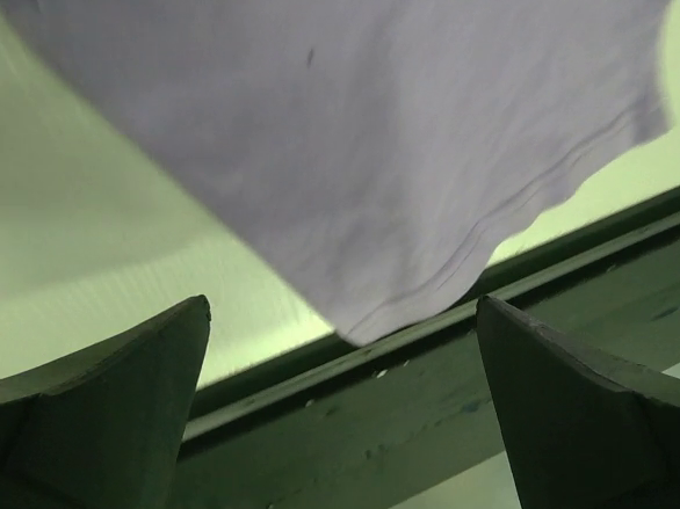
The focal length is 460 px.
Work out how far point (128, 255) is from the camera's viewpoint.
Estimated at 158 millimetres.

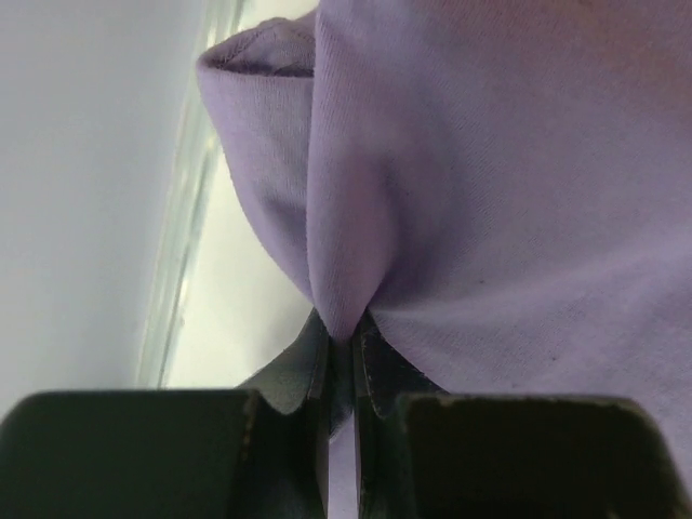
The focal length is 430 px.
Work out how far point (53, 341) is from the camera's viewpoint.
Estimated at 275 millimetres.

